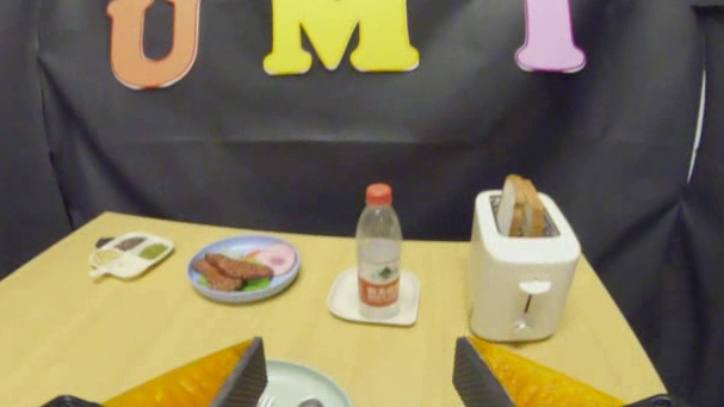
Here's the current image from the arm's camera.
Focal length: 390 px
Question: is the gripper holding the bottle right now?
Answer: No, the bottle is standing on the white tray.

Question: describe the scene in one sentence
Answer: A gripper with two orange-and-black fingers faces a light wood table holding a toaster with bread, a clear bottle on a white tray, a plate of food, a sectioned dish and a pale green plate, with a dark cloth and colorful letters behind.

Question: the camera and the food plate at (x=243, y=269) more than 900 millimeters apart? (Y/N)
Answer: N.

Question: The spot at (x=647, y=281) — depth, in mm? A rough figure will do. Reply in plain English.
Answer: Seen from the camera, the spot at (x=647, y=281) lies at a depth of 809 millimeters.

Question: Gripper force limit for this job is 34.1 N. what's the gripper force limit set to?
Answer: The gripper force limit is 34.1 N.

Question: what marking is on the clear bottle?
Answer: a red and white label

